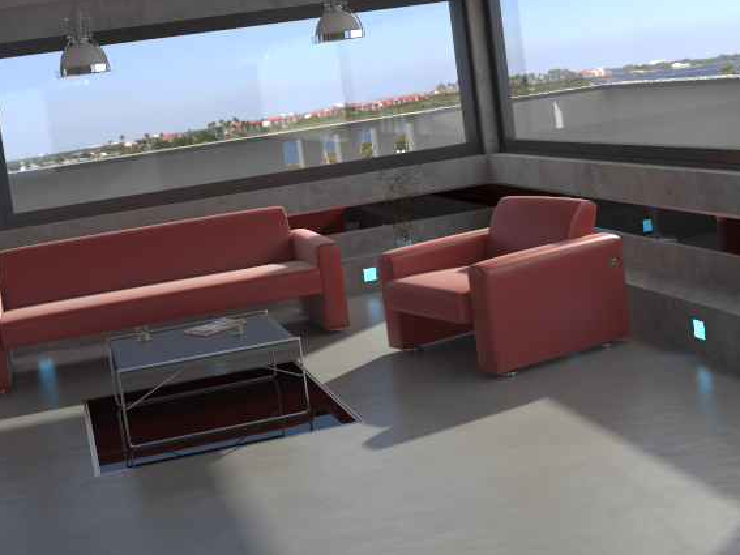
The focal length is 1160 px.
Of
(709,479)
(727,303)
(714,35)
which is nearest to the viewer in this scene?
(709,479)

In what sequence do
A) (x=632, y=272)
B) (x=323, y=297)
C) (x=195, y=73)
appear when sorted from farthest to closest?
(x=195, y=73) → (x=323, y=297) → (x=632, y=272)

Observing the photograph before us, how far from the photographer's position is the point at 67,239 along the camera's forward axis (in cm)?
863

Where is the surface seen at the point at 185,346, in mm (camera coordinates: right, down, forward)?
(-1056, 396, 6616)

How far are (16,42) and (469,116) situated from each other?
3.94 metres

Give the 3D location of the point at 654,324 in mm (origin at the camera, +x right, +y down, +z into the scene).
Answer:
(1711, 277, 7160)

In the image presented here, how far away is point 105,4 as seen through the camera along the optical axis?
914 cm

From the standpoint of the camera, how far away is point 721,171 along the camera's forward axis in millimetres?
6955

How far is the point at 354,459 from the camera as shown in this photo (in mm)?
5663

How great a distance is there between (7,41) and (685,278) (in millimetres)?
5444

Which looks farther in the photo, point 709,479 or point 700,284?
point 700,284

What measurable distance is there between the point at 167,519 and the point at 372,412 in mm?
1564

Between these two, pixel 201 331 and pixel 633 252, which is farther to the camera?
pixel 633 252

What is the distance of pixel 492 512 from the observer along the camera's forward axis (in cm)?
482

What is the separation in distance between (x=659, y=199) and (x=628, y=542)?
11.9 feet

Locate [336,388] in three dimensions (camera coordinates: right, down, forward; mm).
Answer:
(-206, 658, 6950)

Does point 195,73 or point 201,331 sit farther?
point 195,73

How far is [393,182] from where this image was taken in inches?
395

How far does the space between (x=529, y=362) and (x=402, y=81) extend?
13.2 ft

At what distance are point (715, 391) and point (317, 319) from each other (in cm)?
333

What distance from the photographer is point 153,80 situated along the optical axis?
9488mm

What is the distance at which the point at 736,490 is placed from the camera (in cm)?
476

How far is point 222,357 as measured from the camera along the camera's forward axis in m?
6.30
